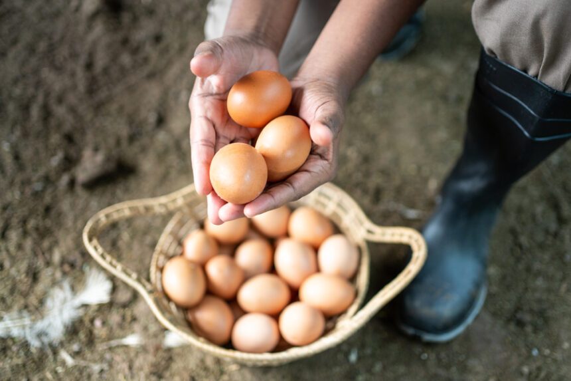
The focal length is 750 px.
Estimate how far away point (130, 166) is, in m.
0.973
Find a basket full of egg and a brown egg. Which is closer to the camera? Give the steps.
Basket full of egg: at (263, 253), depth: about 83.1 cm
Brown egg: at (284, 146), depth: about 69.6 cm
Comparison: 69.6 < 83.1
Closer: brown egg
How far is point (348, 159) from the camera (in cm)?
100.5
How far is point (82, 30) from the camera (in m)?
1.068
